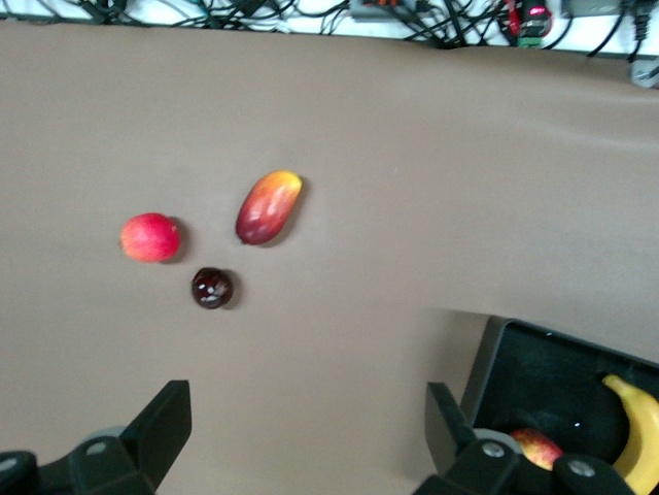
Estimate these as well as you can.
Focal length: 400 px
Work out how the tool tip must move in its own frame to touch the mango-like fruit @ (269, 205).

left: 7.8 centimetres, up: 9.1 centimetres and forward: 39.3 centimetres

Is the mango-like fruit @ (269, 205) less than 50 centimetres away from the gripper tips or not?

yes

